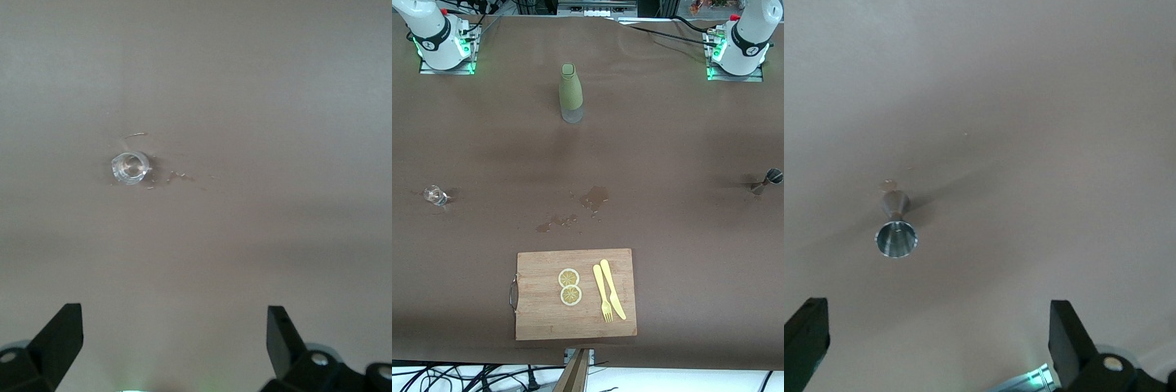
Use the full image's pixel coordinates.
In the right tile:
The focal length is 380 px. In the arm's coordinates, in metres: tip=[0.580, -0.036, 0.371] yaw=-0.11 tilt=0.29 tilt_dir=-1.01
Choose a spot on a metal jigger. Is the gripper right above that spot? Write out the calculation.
Metal jigger: at (896, 235)
Going straight down, the gripper lands at: (907, 127)
Error right in the picture ≈ -0.025 m
Error up in the picture ≈ -0.111 m
Picture right, in the arm's axes = (cos(yaw), sin(yaw)) = (cos(-0.11), sin(-0.11)) = (0.994, -0.110)
Picture up, in the arm's axes = (-sin(yaw), cos(yaw)) = (0.110, 0.994)
Move = error right * picture right + error up * picture up = -0.025 * (0.994, -0.110) + (-0.111) * (0.110, 0.994) = (-0.037, -0.108) m
New position = tip + move = (0.580, -0.036) + (-0.037, -0.108) = (0.543, -0.144) m
Distance to move = sqrt((-0.037)^2 + (-0.108)^2) = 0.114 m
Lined up (within 0.02 m)? 0.114 >= 0.02, so no
